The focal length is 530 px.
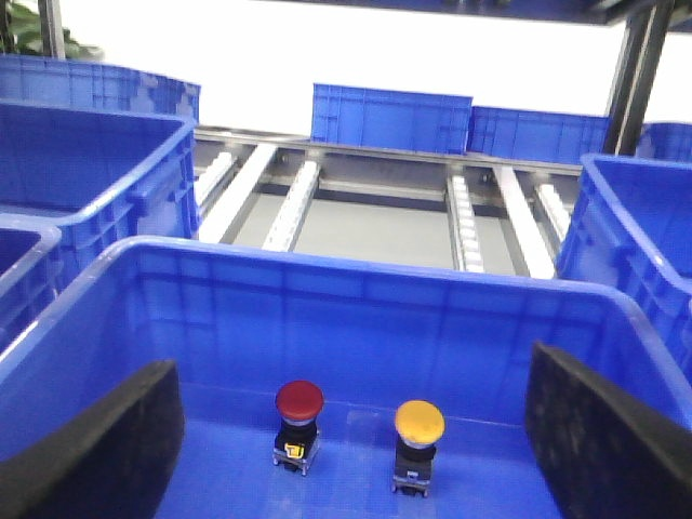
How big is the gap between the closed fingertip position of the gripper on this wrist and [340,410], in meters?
0.407

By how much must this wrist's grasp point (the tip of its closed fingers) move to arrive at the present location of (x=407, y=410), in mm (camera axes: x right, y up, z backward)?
(44, -95, -300)

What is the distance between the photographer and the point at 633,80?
157.4cm

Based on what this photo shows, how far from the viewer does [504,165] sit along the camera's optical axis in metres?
1.036

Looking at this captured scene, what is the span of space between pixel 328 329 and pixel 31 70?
138.1 cm

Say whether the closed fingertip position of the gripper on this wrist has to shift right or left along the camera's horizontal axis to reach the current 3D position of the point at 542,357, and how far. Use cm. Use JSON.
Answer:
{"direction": "right", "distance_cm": 3.9}

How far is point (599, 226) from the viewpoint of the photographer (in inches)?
23.09

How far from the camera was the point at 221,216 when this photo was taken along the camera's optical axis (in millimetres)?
798

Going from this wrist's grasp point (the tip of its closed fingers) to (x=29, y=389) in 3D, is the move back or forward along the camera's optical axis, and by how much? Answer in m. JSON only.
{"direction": "forward", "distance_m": 0.220}

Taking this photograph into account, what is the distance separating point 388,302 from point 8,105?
0.636 meters

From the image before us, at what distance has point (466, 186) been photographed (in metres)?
1.039

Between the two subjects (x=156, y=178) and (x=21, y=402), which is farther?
(x=156, y=178)

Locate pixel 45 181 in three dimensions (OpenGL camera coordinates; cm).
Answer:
(-45.5, 10.0, -80.1)

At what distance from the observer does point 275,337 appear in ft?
1.577

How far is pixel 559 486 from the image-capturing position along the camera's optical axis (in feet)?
0.340

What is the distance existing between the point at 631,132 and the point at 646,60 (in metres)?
0.204

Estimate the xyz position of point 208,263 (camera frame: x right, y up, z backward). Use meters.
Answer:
(-0.120, -0.013, -0.448)

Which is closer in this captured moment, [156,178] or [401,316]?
[401,316]

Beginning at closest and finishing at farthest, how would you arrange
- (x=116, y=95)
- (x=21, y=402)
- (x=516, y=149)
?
(x=21, y=402)
(x=116, y=95)
(x=516, y=149)

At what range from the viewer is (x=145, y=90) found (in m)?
1.552

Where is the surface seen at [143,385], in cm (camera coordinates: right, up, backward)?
(-3.8, -2.6, -9.9)

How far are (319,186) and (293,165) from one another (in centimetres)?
6.8

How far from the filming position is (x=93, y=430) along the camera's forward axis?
8.4 centimetres

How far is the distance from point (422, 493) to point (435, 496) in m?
0.011

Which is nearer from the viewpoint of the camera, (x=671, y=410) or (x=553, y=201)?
(x=671, y=410)

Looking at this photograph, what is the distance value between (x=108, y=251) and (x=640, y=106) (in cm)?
160.4

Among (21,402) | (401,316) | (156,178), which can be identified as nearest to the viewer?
(21,402)
